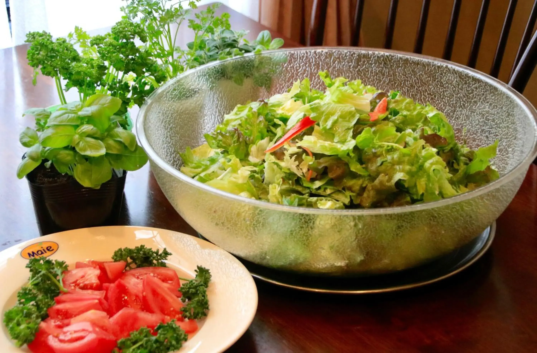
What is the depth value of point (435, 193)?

0.732 metres.

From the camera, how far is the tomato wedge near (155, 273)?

0.716 metres.

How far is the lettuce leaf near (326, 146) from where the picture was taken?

0.755 metres.

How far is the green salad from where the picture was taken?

0.749 metres.

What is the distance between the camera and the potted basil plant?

0.755 metres.

